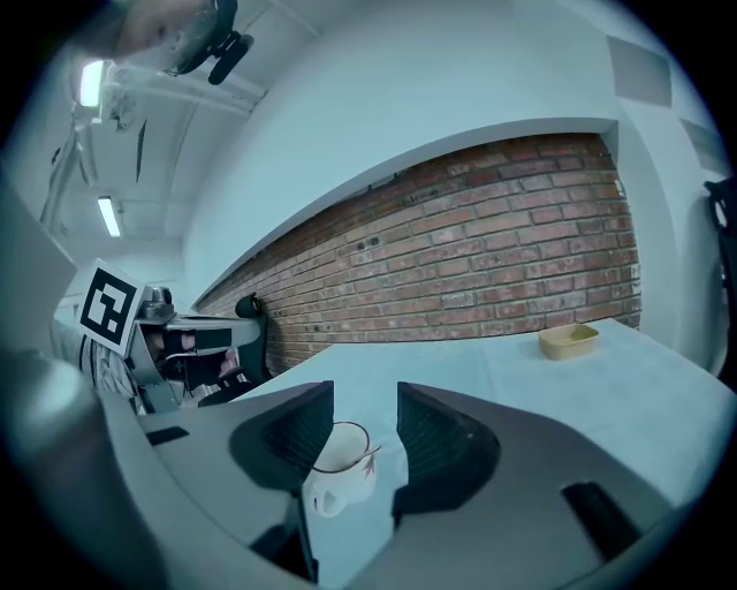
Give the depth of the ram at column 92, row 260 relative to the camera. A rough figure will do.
The camera can't see the ram from here.
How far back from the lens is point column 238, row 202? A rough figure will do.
Roughly 102 cm.
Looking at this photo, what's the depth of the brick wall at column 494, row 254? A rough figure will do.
Roughly 49 cm.
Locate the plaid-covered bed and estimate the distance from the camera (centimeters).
I can't tell, because I don't see any plaid-covered bed.
